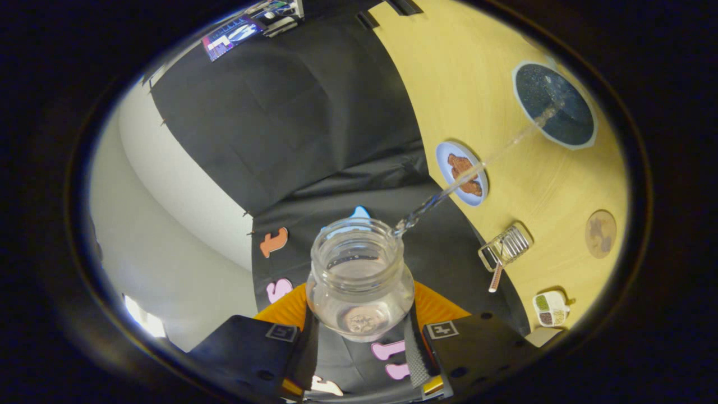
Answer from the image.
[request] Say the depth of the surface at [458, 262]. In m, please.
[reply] 0.602 m, roughly.
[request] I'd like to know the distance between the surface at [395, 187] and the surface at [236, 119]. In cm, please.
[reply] Looks like 95.1 cm.
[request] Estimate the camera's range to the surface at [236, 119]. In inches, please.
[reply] Approximately 26.2 in.
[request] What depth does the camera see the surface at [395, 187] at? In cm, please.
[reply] Depth: 93.1 cm.
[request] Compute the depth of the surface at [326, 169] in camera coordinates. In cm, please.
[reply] The camera is 120.3 cm from the surface at [326, 169].
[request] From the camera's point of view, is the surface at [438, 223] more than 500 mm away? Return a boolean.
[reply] True
